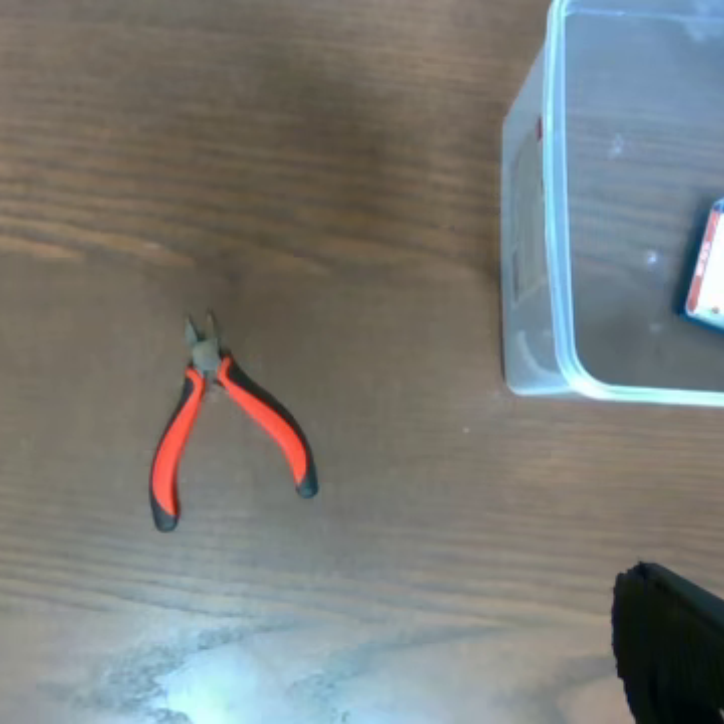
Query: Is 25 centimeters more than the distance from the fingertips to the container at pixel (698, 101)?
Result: no
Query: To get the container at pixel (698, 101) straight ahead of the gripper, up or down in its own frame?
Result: up
